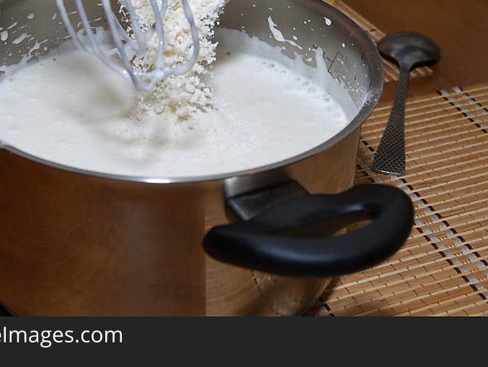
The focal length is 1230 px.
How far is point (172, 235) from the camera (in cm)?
57.1
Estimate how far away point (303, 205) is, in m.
0.559
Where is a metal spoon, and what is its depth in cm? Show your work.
Position in the image: (406, 60)
Edges: (387, 174), (411, 31)
Apparent size = sqrt((411 - 387)^2 + (174 - 31)^2) = 145 px
Real size: about 9.9 cm
Depth = focal length * real size / apparent size = 1230 * 9.9 / 145 = 84.0 cm
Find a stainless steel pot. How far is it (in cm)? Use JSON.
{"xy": [179, 216], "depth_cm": 56.6}
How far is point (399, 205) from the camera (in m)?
0.559
